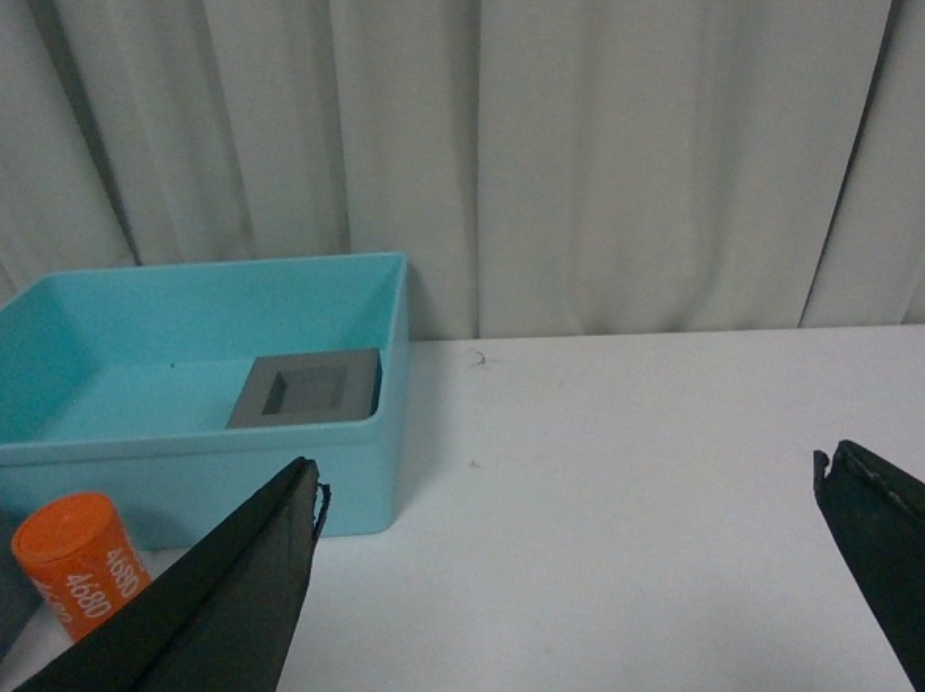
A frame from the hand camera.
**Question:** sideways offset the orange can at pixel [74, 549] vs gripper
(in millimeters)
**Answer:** left by 219

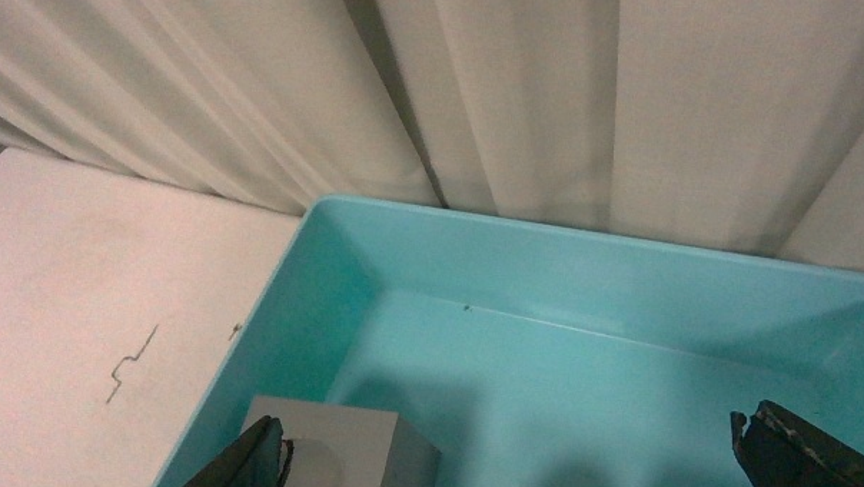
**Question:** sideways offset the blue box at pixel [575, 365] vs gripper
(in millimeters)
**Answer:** right by 75

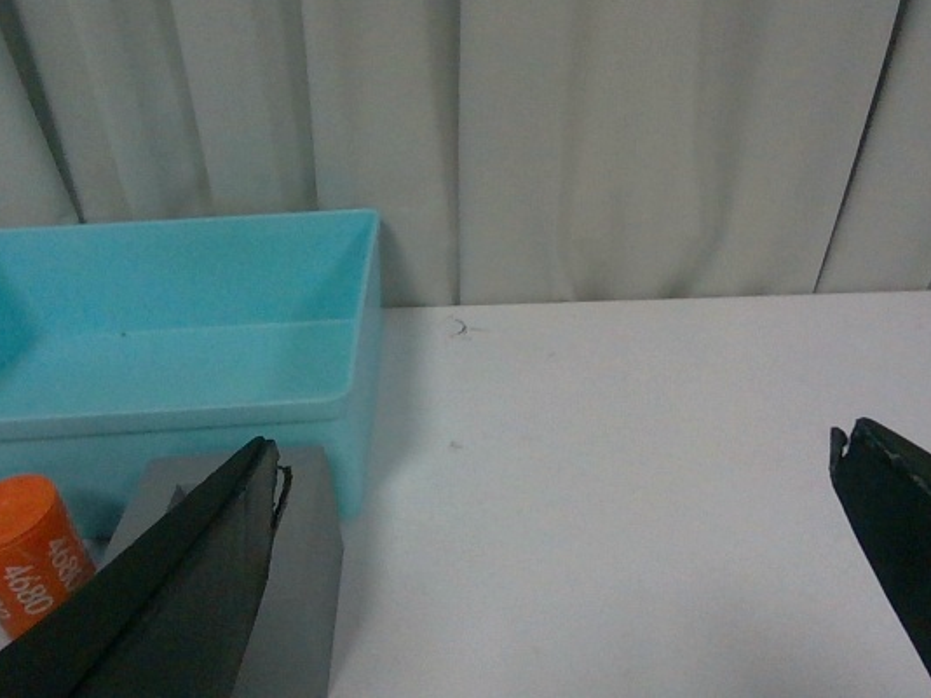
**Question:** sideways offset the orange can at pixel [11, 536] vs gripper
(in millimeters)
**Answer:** left by 218

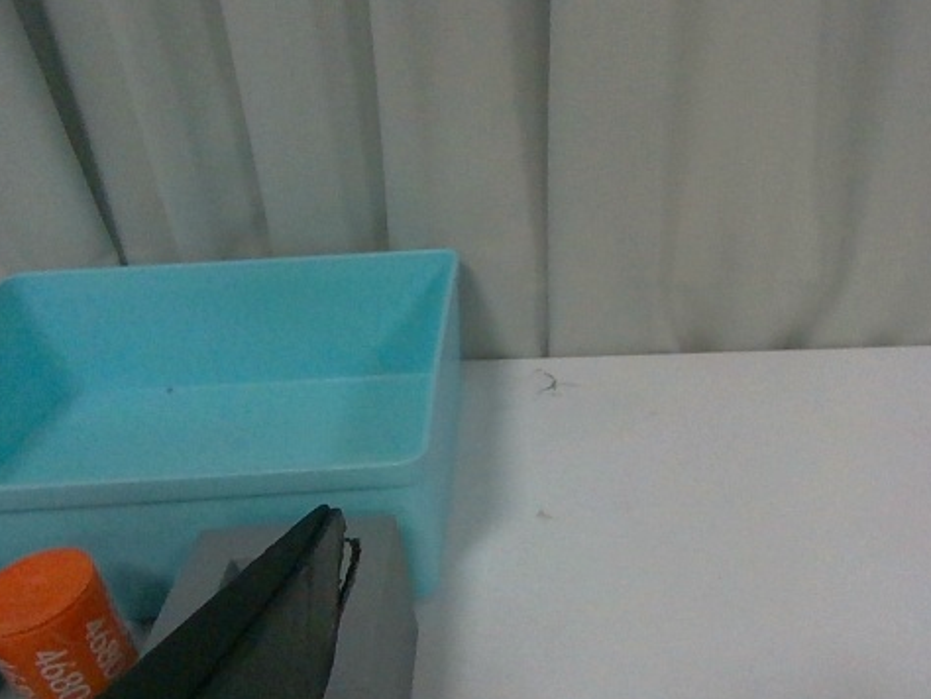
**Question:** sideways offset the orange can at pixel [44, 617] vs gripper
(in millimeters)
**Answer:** left by 218

